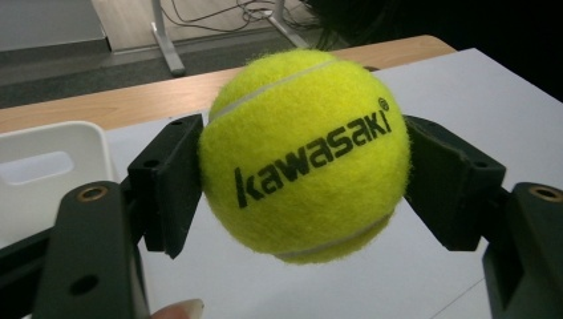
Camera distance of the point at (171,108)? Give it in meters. About 0.382 meters
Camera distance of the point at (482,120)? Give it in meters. About 0.422 meters
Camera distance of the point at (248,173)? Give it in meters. About 0.081 meters
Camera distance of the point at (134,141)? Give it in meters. About 0.312 meters
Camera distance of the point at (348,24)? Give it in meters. About 1.812 meters
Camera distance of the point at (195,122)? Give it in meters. About 0.100 meters
